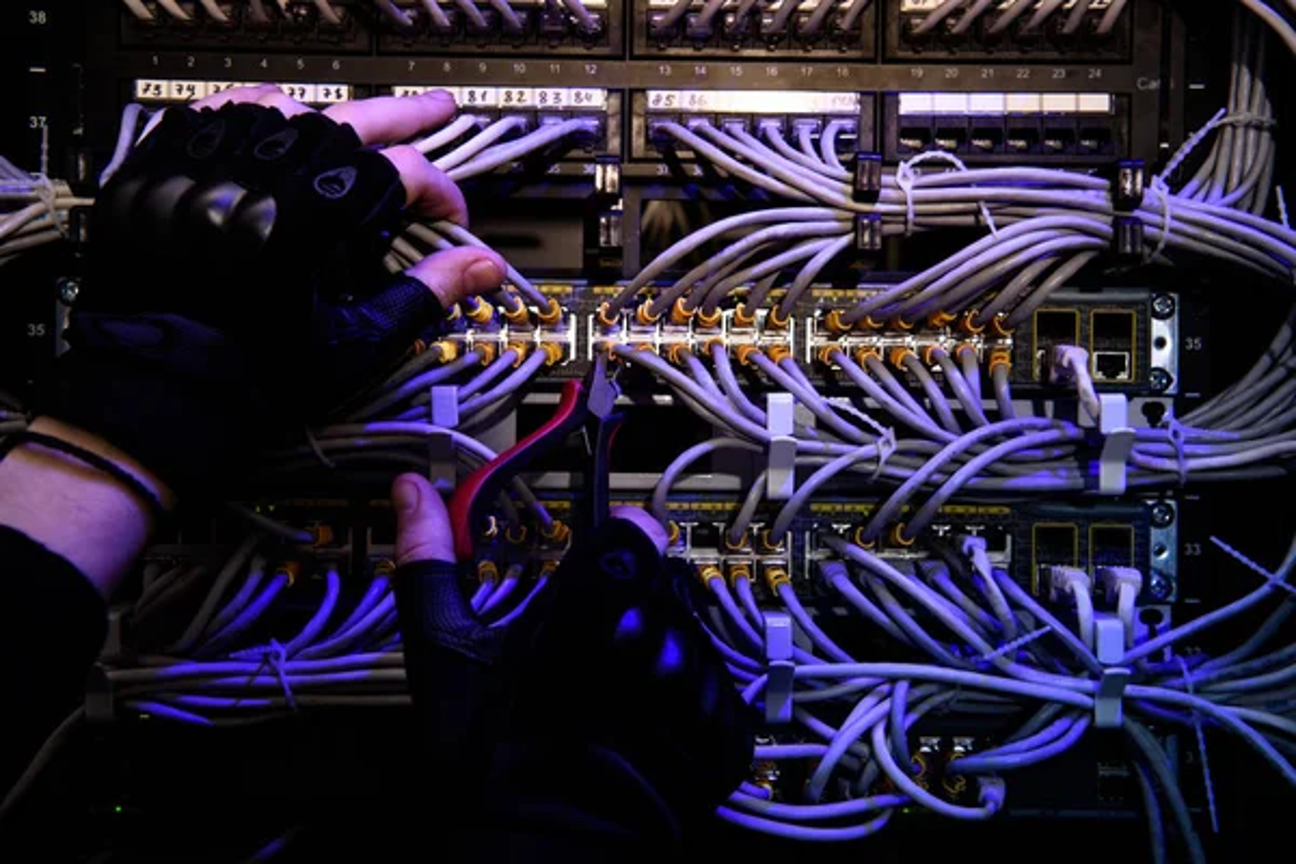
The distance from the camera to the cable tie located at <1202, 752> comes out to 40.0 centimeters.
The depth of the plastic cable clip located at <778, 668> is 37.8 centimeters.
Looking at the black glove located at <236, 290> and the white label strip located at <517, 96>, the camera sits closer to the black glove.
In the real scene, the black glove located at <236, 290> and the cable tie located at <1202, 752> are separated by 44.1 centimeters, point to point.
